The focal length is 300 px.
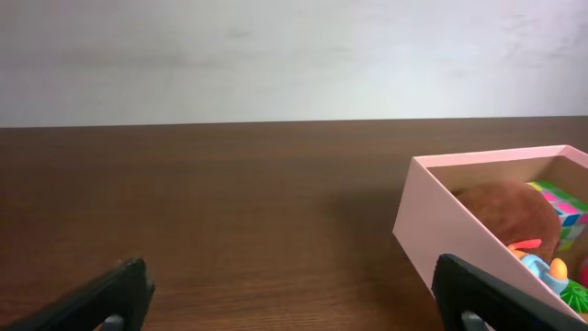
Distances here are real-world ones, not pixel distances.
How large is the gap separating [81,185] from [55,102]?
0.832 ft

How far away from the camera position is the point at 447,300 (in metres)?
0.087

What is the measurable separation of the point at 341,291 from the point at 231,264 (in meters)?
0.114

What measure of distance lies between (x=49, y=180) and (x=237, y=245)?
12.73 inches

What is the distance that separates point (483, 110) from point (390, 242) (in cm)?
48.2

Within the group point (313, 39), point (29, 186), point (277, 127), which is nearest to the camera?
point (29, 186)

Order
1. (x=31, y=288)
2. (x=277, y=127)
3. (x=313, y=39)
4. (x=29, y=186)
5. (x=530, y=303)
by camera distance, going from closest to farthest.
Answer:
1. (x=530, y=303)
2. (x=31, y=288)
3. (x=29, y=186)
4. (x=313, y=39)
5. (x=277, y=127)

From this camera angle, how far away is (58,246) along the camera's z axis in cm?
32.6

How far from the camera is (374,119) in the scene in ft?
2.087

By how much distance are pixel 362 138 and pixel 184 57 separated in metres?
0.360

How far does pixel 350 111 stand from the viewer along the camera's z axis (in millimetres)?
624

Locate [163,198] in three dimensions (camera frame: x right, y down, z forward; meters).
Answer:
(-0.176, 0.043, 0.401)

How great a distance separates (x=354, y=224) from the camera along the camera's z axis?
360 millimetres

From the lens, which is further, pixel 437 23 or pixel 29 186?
pixel 437 23

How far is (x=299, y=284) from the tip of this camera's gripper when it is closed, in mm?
209

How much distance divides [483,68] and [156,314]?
27.21 inches

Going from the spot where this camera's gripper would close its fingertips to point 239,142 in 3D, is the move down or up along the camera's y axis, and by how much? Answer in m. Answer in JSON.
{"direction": "up", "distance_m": 0.075}

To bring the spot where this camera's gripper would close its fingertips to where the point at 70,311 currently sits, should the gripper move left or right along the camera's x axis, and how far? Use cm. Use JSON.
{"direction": "left", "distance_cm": 4.7}

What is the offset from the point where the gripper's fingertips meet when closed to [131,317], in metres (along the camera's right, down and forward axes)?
(-0.046, 0.010, -0.010)

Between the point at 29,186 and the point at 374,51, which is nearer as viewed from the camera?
the point at 29,186

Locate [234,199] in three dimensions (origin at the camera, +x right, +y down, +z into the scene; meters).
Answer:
(-0.081, 0.044, 0.402)

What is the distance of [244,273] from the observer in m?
0.298

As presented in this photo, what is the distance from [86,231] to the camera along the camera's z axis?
1.138 feet

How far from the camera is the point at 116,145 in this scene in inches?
20.81

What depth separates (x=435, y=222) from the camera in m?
0.267

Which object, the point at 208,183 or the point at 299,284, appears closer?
the point at 299,284

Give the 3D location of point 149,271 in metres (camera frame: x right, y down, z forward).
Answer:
(-0.147, 0.107, 0.299)
